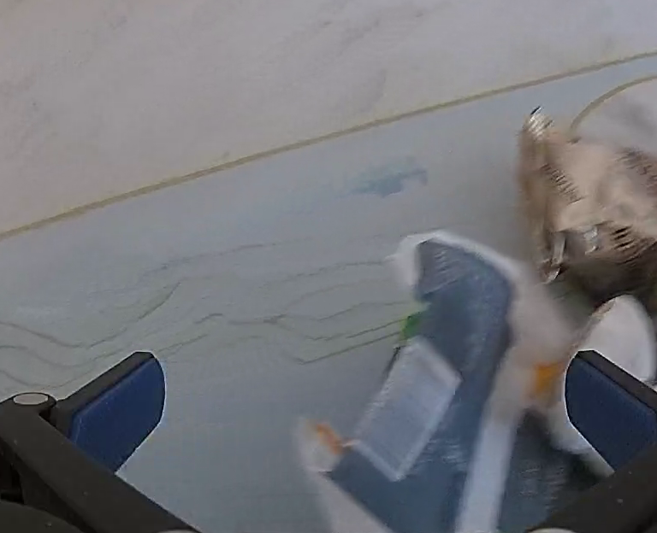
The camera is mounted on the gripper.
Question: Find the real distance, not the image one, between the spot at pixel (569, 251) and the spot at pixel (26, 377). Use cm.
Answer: 20.7 centimeters.

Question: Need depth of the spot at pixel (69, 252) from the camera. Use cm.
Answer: 26.5 centimeters.

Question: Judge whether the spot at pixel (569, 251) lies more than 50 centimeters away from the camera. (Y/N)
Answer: N.

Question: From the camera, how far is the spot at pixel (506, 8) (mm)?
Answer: 366 millimeters.

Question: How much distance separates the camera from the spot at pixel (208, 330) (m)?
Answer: 0.237 meters.

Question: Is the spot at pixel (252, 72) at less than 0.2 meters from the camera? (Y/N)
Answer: N.

